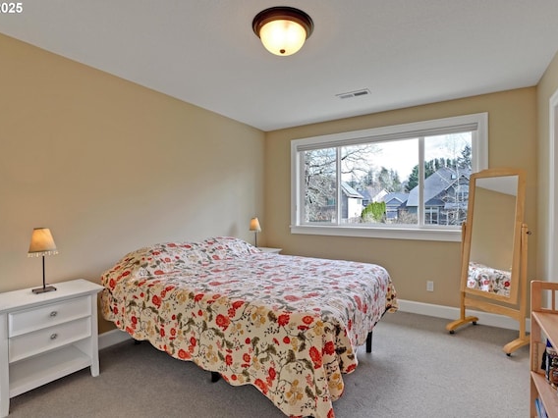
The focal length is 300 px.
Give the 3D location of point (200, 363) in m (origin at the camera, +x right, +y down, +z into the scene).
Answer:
(-0.50, 1.00, 1.98)

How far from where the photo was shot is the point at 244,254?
139 inches

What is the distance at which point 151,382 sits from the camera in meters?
2.27

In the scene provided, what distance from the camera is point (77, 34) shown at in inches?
89.1

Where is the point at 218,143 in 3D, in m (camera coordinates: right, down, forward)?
(-0.79, -0.86, 4.02)

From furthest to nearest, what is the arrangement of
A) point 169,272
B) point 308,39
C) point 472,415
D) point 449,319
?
point 449,319 > point 169,272 > point 308,39 > point 472,415

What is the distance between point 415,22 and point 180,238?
3023mm

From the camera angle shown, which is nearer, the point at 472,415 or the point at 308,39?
the point at 472,415

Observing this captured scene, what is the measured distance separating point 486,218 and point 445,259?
67 cm

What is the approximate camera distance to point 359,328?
2.04 meters

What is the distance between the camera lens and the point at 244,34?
2189 millimetres

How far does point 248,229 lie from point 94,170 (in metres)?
2.22

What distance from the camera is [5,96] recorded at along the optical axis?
7.53ft

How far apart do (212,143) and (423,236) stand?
2.87 meters

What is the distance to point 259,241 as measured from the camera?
15.9ft

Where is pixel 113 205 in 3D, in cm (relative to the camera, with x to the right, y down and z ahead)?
(-156, -3, 294)

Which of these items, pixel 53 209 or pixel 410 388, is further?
pixel 53 209

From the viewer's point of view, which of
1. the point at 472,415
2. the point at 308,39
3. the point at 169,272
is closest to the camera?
the point at 472,415

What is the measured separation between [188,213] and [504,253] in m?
3.39

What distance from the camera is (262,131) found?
483 centimetres

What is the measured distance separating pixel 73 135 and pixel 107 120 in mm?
347

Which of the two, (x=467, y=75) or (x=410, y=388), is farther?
(x=467, y=75)

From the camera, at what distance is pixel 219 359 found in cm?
189
